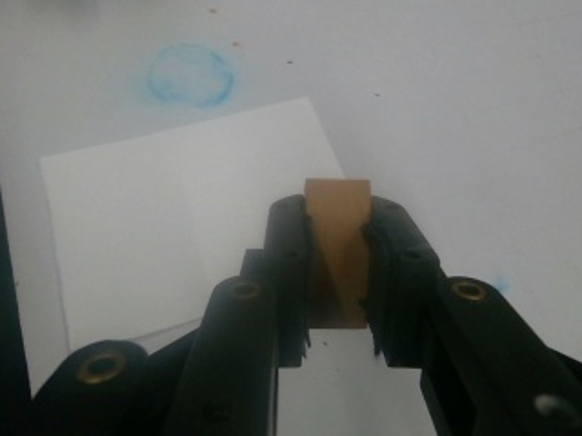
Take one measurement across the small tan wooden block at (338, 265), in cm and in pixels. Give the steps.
Physical span ≈ 3.5 cm
Opposite edges: (338, 180), (338, 327)
Apparent span = 327 - 180 = 147 px
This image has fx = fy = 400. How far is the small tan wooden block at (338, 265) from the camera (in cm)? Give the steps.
Depth = focal length × physical span / apparent span = 400 × 3.5 / 147 = 9.5 cm
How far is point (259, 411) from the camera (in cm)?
4.8
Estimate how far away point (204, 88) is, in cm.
22.9
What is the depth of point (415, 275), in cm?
7.5
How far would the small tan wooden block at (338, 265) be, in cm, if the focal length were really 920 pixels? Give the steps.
Depth = focal length × physical span / apparent span = 920 × 3.5 / 147 = 21.9 cm
